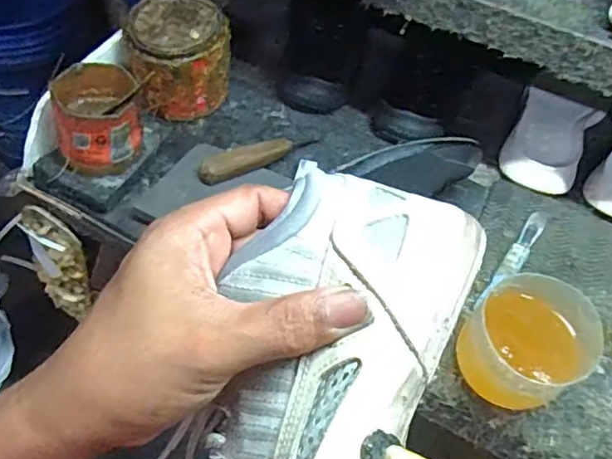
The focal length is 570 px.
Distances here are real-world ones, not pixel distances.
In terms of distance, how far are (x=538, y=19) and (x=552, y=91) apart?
27.8 centimetres

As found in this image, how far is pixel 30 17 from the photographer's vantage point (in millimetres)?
1006

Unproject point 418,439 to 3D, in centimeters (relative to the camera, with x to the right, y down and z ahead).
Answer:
(10.3, 19.5, 53.1)

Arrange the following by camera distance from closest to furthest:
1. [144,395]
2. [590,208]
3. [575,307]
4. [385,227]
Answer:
[144,395] < [385,227] < [575,307] < [590,208]

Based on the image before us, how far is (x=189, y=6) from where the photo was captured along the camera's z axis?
59.9 cm

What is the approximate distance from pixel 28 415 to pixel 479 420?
0.379 m

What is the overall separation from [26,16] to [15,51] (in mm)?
65

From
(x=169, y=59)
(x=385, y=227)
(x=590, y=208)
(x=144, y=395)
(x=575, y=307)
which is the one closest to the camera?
(x=144, y=395)

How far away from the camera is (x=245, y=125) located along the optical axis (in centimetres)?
64.5

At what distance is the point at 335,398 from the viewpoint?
0.700 ft

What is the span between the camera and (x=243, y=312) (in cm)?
21.8

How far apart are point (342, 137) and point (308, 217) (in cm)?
41.2

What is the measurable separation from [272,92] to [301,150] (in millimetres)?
95

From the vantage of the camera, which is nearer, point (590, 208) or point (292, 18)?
point (590, 208)

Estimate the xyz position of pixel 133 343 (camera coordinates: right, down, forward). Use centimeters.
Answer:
(-6.3, 4.1, 20.3)

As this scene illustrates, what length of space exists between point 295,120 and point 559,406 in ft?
1.275

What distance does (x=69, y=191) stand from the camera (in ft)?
1.777

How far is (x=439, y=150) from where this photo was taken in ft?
1.703

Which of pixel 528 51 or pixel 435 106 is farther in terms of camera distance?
pixel 435 106

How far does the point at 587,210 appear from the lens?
626 millimetres

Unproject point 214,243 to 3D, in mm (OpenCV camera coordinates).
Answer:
(-38, 6, 235)

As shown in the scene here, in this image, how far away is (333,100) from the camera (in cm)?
65.5
